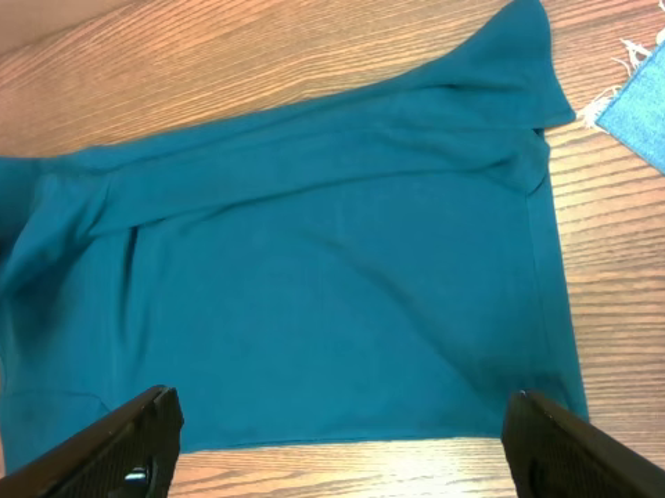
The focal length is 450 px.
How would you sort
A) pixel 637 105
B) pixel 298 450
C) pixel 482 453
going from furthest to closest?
pixel 298 450
pixel 482 453
pixel 637 105

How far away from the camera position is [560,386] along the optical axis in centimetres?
36.2

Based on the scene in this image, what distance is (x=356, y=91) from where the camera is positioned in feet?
1.40

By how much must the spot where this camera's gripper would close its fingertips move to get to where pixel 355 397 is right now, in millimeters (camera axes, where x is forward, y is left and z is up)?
(328, -20, -106)

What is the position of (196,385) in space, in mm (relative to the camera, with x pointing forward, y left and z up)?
(486, 147, -147)

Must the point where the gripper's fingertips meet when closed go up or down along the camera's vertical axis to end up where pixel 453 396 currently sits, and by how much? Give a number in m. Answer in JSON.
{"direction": "down", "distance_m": 0.095}

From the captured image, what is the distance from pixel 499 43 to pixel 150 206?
385 millimetres

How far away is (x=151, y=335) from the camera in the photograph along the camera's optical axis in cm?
51.0

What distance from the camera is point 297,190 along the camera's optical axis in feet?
1.46

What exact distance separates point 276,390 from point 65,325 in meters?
0.29

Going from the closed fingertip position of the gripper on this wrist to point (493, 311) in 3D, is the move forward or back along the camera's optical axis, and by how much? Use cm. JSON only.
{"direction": "forward", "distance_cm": 28.8}

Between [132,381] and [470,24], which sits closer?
[470,24]

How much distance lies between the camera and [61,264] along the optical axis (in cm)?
55.0

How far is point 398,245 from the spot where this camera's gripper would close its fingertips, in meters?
0.33

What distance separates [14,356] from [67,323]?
0.10m

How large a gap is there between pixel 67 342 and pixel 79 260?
0.10 metres

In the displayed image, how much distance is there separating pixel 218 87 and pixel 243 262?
191 mm

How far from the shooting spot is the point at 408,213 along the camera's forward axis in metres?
0.41

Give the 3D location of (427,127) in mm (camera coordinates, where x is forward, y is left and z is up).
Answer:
(390, -83, 106)

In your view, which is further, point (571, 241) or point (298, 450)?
point (298, 450)

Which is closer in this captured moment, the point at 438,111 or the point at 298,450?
the point at 438,111

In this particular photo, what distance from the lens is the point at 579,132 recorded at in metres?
0.36

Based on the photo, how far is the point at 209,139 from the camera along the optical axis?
0.48 metres

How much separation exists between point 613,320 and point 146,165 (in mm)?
480

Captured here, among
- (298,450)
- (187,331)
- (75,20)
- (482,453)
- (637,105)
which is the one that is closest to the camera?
(637,105)

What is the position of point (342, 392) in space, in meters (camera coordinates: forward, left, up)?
(0.427, -0.010, -0.136)

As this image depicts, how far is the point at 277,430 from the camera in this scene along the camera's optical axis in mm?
449
